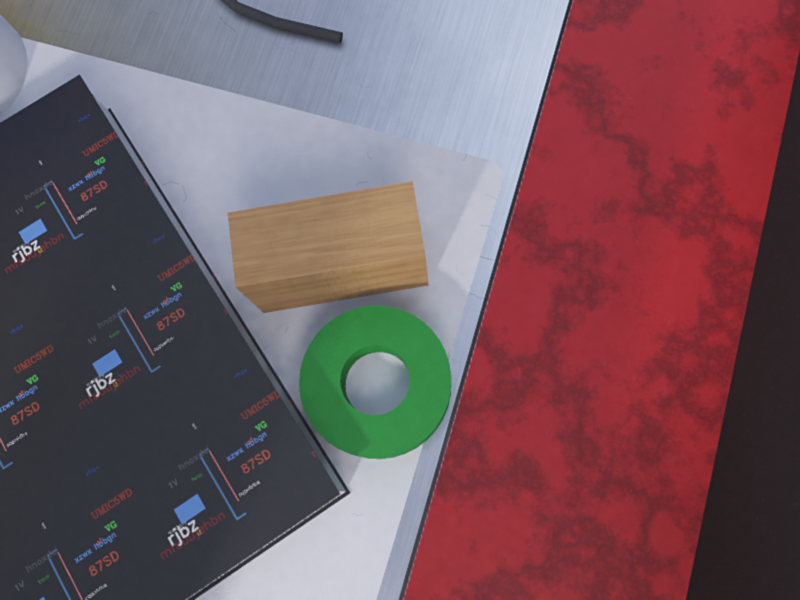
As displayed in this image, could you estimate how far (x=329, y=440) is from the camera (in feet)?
1.125

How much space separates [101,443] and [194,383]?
0.048m

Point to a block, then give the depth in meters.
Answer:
(328, 248), 0.330 meters

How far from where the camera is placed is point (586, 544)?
0.994 meters

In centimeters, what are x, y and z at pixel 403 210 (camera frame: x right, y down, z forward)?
(0.2, -3.9, 33.2)

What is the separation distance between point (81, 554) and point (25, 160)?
0.614ft

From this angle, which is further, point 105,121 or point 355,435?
point 105,121

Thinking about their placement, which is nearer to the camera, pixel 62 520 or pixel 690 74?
pixel 62 520

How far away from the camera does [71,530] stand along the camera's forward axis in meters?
0.324

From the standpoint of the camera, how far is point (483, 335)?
1.068 metres

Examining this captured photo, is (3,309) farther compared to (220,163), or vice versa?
(220,163)

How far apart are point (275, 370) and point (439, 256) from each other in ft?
0.324

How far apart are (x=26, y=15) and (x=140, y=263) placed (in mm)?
188

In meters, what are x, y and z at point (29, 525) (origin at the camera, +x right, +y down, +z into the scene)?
(-0.159, 0.097, 0.326)

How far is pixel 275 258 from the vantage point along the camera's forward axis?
0.330m

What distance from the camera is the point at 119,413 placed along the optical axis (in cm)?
33.5

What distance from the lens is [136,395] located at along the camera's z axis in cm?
33.6

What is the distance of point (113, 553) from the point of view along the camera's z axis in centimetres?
32.1
